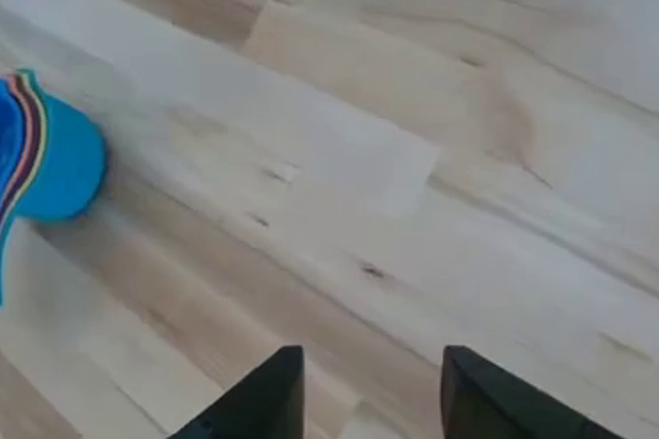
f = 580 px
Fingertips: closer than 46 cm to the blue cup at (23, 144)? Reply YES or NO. YES
